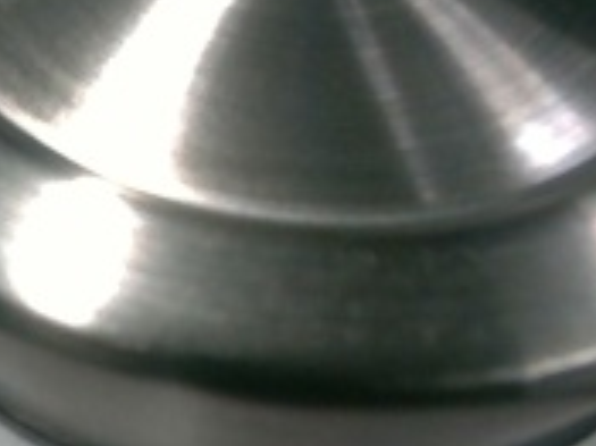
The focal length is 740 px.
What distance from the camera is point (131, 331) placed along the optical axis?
49 millimetres

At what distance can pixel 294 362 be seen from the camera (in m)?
0.050

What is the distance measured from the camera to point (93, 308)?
0.161 ft

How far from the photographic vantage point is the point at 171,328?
0.049 m

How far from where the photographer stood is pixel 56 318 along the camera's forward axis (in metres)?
0.048

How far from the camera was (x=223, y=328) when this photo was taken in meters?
0.050

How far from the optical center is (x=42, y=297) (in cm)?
4.9
